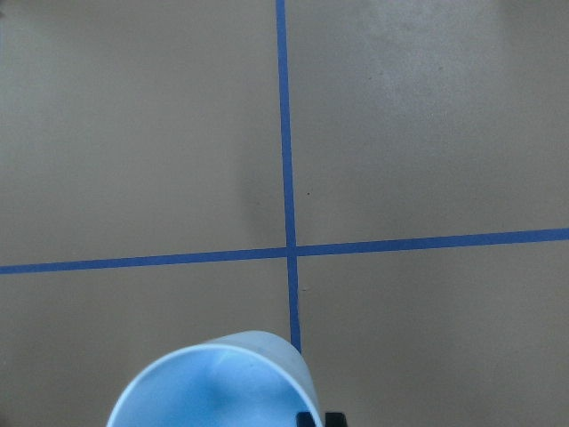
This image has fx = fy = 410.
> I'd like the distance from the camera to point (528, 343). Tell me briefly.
Approximately 349mm.
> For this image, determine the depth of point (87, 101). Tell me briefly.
The depth is 501mm.
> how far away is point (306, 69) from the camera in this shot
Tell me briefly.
Maybe 429mm.
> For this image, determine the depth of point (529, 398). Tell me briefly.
Maybe 344mm.
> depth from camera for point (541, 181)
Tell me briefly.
That's 359mm.
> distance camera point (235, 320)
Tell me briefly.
The depth is 421mm.
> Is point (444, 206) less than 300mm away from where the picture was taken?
No.
